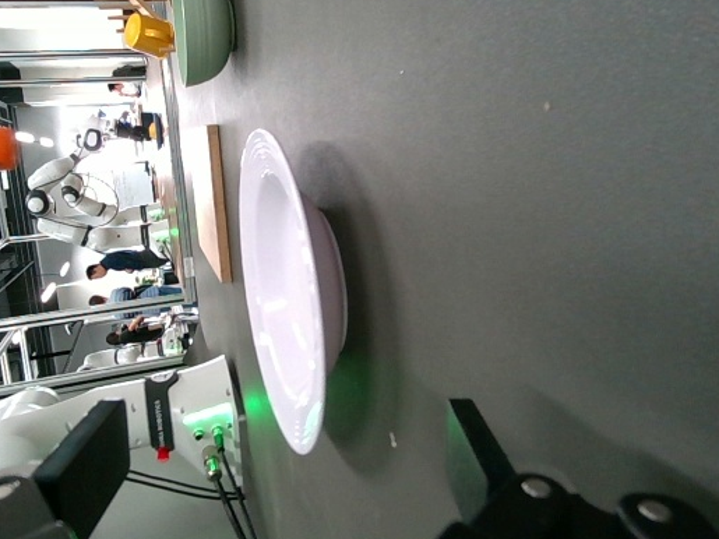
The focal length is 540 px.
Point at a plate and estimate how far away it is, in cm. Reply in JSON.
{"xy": [286, 295], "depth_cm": 42.3}
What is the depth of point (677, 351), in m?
0.121
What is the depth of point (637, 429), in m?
0.133
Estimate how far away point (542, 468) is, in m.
0.170
